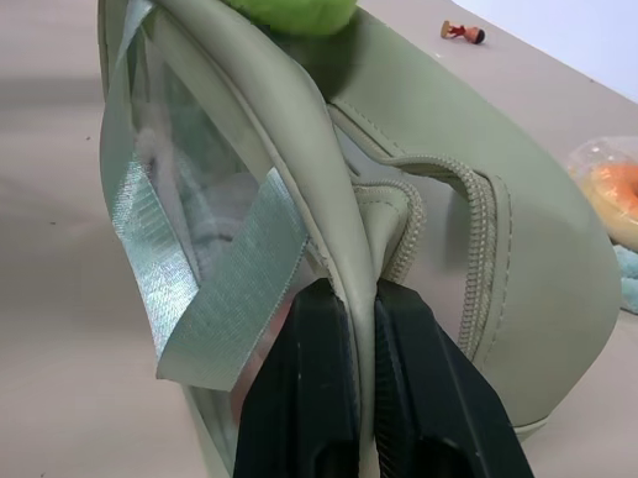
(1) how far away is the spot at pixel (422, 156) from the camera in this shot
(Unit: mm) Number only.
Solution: 114
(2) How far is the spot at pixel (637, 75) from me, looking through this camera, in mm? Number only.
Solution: 620
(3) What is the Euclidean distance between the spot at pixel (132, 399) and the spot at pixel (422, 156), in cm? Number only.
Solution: 17.2
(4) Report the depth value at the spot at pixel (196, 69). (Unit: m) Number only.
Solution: 0.137
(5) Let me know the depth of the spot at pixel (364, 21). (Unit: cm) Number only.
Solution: 14.7
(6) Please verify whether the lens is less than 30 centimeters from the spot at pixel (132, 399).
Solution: Yes.
